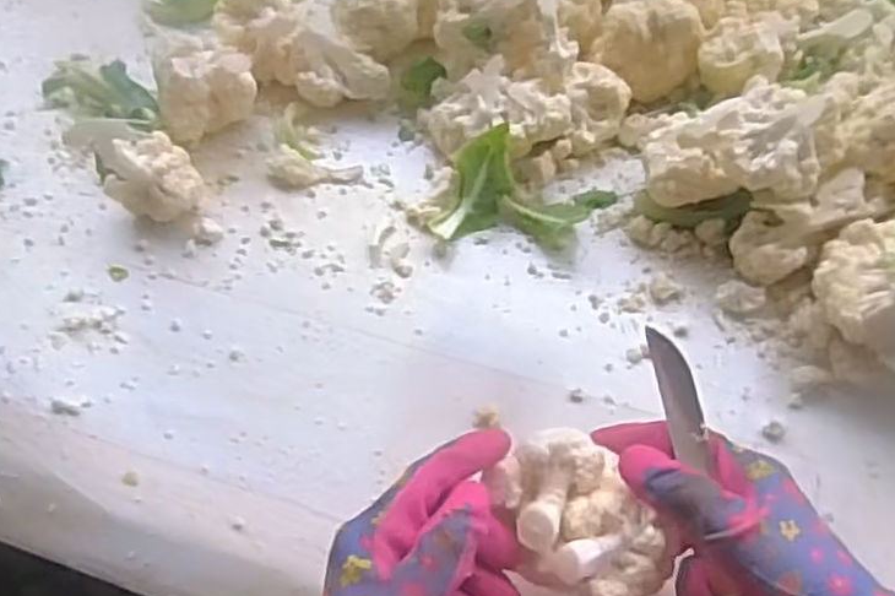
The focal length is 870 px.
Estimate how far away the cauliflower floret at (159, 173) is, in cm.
60.4
